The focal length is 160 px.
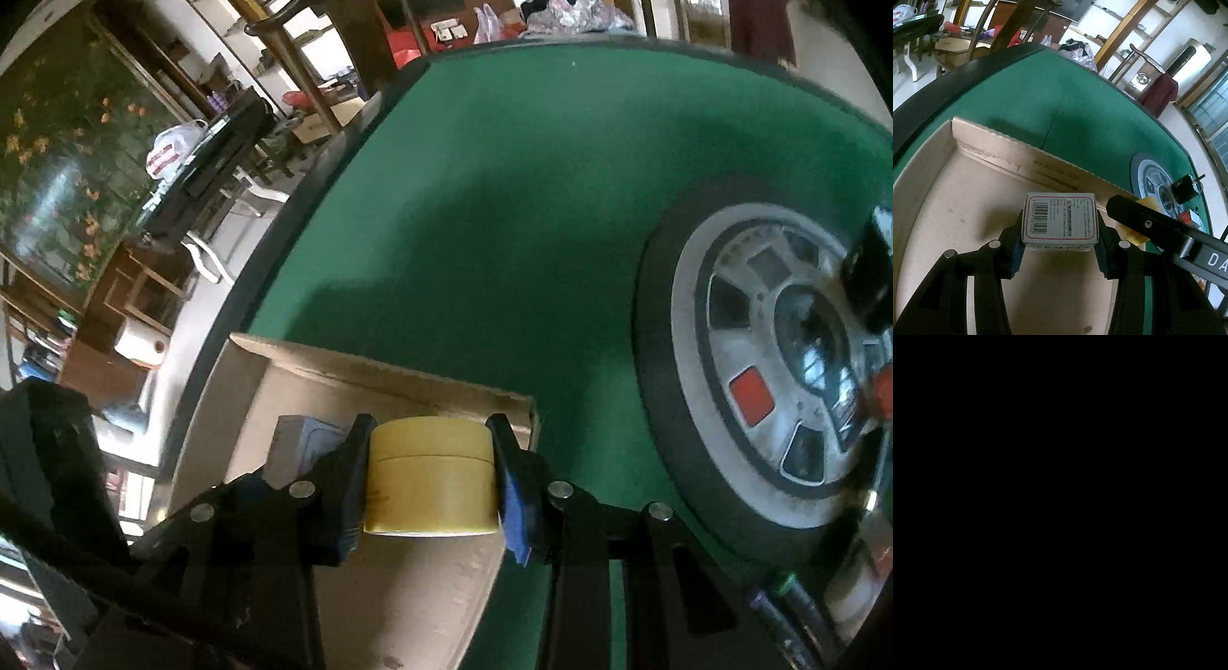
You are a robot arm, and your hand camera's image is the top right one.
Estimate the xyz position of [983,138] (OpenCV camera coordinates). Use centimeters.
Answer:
(-6.0, -2.3, 11.1)

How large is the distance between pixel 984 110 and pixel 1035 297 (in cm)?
19.3

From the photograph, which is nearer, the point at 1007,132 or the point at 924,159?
the point at 924,159

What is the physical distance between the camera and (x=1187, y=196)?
0.259 m

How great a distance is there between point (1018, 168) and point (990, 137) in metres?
0.035

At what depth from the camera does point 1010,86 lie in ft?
0.679

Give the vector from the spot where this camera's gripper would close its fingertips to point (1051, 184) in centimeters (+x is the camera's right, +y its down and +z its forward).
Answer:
(-0.6, -2.7, 1.1)

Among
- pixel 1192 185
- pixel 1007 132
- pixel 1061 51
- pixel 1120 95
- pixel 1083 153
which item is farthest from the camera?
pixel 1061 51

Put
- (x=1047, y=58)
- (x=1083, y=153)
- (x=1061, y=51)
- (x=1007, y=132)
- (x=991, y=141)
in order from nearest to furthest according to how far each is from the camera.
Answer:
(x=991, y=141), (x=1007, y=132), (x=1083, y=153), (x=1047, y=58), (x=1061, y=51)

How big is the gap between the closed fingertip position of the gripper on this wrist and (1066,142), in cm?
9.8

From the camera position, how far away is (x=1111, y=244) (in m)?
0.075

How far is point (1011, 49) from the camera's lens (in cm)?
29.4

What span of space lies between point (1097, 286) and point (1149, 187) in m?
0.186

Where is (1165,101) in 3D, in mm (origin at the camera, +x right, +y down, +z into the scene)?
(783, -503, 918)

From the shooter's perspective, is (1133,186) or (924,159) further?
(1133,186)

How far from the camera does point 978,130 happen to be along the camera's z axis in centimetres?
10.6

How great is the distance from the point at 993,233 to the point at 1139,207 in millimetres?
108

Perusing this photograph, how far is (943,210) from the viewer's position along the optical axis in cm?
9.3

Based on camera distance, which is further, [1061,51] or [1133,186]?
[1061,51]

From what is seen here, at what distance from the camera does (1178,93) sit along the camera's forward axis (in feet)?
4.562

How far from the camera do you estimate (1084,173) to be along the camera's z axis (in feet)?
0.419

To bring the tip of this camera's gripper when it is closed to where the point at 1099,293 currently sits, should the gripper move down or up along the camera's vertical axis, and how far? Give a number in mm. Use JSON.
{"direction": "down", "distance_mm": 73}

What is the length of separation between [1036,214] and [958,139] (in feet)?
0.308

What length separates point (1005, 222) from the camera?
0.113 meters

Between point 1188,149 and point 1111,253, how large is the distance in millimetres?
1701

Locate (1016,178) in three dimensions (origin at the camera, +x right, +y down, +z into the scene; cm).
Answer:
(-3.9, 0.9, 13.5)

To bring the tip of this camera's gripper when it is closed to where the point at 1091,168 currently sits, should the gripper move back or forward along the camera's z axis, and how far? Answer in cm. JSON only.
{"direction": "forward", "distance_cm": 6.2}
